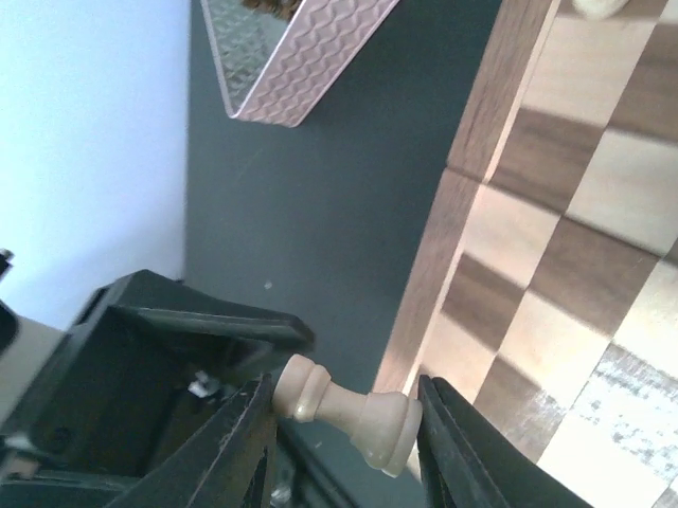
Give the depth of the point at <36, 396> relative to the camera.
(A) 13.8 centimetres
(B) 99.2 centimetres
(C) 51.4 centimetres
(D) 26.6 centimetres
A
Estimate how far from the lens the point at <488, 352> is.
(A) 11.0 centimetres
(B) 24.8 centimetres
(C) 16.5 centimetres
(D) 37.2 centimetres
C
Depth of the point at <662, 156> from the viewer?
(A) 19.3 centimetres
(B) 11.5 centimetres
B
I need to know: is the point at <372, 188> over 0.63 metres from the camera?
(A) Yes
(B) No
B
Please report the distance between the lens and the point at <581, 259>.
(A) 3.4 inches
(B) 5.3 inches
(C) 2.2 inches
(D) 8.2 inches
B
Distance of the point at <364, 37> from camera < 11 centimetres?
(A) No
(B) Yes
A
